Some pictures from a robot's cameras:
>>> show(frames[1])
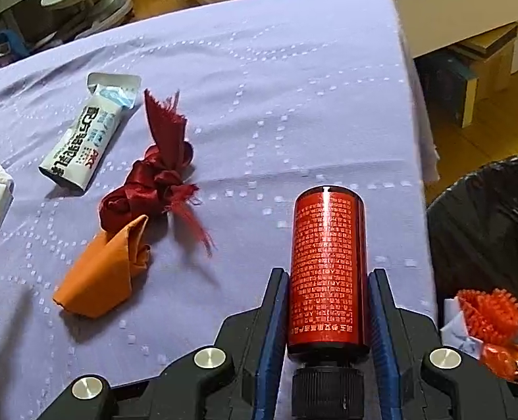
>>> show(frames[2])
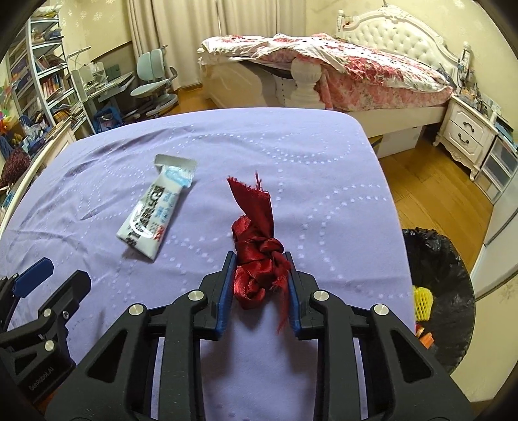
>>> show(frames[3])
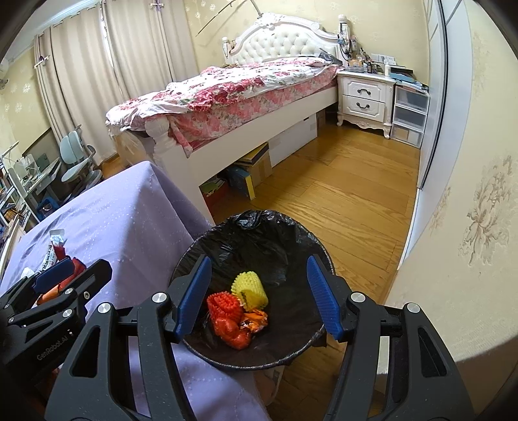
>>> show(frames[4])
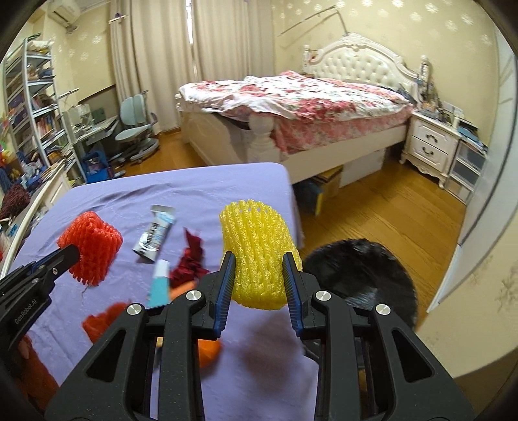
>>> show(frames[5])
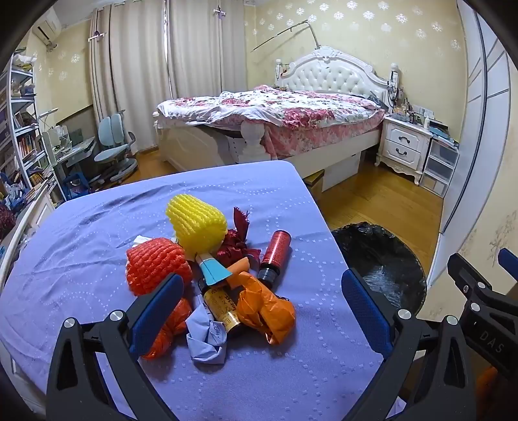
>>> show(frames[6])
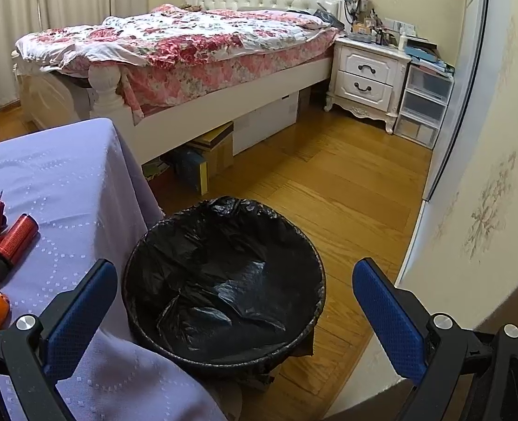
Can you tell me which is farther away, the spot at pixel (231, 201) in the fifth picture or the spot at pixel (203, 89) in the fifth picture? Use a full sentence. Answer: When the spot at pixel (231, 201) in the fifth picture and the spot at pixel (203, 89) in the fifth picture are compared by camera distance, the farther is the spot at pixel (203, 89) in the fifth picture.
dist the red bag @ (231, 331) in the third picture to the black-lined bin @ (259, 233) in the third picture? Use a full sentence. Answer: From the red bag @ (231, 331) in the third picture to the black-lined bin @ (259, 233) in the third picture it is 7.1 inches.
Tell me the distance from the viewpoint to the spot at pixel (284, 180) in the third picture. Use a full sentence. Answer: The spot at pixel (284, 180) in the third picture has a depth from the camera of 47.7 inches.
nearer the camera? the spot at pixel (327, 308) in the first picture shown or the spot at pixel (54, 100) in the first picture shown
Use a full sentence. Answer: Comparing the spot at pixel (327, 308) in the first picture shown and the spot at pixel (54, 100) in the first picture shown, the smaller distance from the camera belongs to the spot at pixel (327, 308) in the first picture shown.
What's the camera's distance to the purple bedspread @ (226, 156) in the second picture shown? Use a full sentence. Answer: Measured from the camera, the purple bedspread @ (226, 156) in the second picture shown is 8.1 inches away.
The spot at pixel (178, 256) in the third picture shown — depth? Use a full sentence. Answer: The distance from the camera to the spot at pixel (178, 256) in the third picture shown is 14.2 inches.
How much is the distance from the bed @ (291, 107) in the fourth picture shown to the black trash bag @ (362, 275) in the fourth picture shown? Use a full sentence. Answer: The bed @ (291, 107) in the fourth picture shown and the black trash bag @ (362, 275) in the fourth picture shown are 25.8 inches apart.
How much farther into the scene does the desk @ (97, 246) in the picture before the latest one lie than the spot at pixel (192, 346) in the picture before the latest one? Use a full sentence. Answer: Seen from the camera, the desk @ (97, 246) in the picture before the latest one lies further off than the spot at pixel (192, 346) in the picture before the latest one by about 4.7 inches.
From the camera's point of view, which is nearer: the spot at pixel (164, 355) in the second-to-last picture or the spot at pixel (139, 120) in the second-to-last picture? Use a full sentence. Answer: Between the spot at pixel (164, 355) in the second-to-last picture and the spot at pixel (139, 120) in the second-to-last picture, the lens is nearest to the spot at pixel (164, 355) in the second-to-last picture.
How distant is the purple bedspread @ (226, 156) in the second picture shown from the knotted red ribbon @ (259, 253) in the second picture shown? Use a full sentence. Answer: The distance separating the knotted red ribbon @ (259, 253) in the second picture shown and the purple bedspread @ (226, 156) in the second picture shown is roughly 5.1 inches.
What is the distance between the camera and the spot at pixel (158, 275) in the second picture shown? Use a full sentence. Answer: Looking through the camera, the spot at pixel (158, 275) in the second picture shown is about 5.0 inches away.
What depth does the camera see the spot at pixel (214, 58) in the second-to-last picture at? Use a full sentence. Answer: From where the picture was taken, the spot at pixel (214, 58) in the second-to-last picture is about 89.5 inches away.
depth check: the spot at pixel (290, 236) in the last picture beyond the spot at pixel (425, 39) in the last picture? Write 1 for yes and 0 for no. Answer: 0
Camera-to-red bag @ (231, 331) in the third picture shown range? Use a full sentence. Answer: The z-distance from the camera to the red bag @ (231, 331) in the third picture shown is 11.0 inches.
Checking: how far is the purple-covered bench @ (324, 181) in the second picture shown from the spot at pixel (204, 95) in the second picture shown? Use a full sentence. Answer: The spot at pixel (204, 95) in the second picture shown lies at a distance from the purple-covered bench @ (324, 181) in the second picture shown of about 92.3 inches.
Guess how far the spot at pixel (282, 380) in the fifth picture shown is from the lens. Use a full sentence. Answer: From where the picture was taken, the spot at pixel (282, 380) in the fifth picture shown is about 4.9 inches away.
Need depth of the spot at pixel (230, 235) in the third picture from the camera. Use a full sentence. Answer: In camera coordinates, the spot at pixel (230, 235) in the third picture has a depth of 14.6 inches.
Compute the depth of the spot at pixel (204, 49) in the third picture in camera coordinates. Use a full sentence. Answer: The camera depth at the spot at pixel (204, 49) in the third picture is 98.8 inches.
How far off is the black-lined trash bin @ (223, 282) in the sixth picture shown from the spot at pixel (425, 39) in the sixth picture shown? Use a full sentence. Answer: The segment joining the spot at pixel (425, 39) in the sixth picture shown and the black-lined trash bin @ (223, 282) in the sixth picture shown has a length of 82.9 inches.
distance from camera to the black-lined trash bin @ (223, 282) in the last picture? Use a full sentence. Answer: The black-lined trash bin @ (223, 282) in the last picture appears at a camera distance of 17.5 inches.
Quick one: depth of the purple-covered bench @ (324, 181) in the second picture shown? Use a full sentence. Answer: The range from the camera to the purple-covered bench @ (324, 181) in the second picture shown is 6.6 inches.
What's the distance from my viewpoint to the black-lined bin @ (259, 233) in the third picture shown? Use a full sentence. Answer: The z-distance from the camera to the black-lined bin @ (259, 233) in the third picture shown is 14.3 inches.
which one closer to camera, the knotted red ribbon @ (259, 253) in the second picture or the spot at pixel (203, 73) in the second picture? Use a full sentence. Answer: Depth-wise, of the knotted red ribbon @ (259, 253) in the second picture and the spot at pixel (203, 73) in the second picture, the nearer is the knotted red ribbon @ (259, 253) in the second picture.
